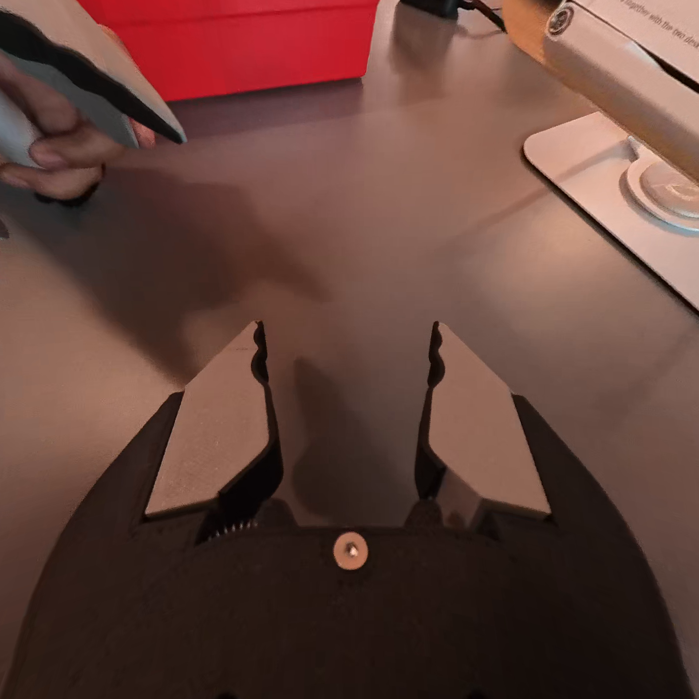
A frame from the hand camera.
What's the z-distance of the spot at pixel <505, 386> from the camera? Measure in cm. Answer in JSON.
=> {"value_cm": 9.3}
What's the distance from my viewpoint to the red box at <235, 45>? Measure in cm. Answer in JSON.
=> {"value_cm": 23.6}
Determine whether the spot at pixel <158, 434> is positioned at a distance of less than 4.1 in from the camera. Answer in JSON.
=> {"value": true}
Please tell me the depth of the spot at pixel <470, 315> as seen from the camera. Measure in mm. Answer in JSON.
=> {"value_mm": 194}
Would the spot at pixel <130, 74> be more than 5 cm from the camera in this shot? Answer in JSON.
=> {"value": true}
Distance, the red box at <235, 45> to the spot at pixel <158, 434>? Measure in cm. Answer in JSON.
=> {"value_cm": 31.5}
